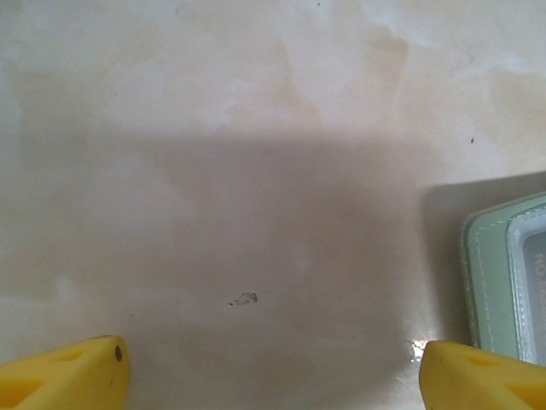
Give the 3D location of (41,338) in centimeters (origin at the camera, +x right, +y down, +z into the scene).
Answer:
(-5.7, 3.3, 9.4)

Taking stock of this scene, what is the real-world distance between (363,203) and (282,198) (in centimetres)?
2.1

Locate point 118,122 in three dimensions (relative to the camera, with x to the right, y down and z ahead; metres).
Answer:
(-0.037, -0.019, 0.093)

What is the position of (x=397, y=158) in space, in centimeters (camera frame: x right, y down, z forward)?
(3.2, -1.2, 10.2)

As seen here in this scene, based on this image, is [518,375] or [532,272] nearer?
[518,375]

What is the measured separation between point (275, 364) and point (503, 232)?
2.68 inches

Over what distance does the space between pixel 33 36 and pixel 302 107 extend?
6.5cm

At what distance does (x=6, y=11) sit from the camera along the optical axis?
89 mm

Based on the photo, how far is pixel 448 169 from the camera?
0.340 feet

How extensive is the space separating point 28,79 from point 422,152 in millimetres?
98

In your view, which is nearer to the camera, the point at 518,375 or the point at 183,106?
the point at 518,375

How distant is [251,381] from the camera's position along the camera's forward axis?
10.1 cm

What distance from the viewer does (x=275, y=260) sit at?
10.0 cm

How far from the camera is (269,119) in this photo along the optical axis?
0.319 ft

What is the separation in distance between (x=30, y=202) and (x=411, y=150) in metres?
0.095

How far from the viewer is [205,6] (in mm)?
94

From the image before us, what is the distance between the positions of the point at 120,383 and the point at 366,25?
105mm

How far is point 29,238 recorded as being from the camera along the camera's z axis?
9.2 centimetres

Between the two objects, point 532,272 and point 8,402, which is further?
point 532,272

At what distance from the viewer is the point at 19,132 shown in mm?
91

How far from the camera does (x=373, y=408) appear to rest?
4.16 inches
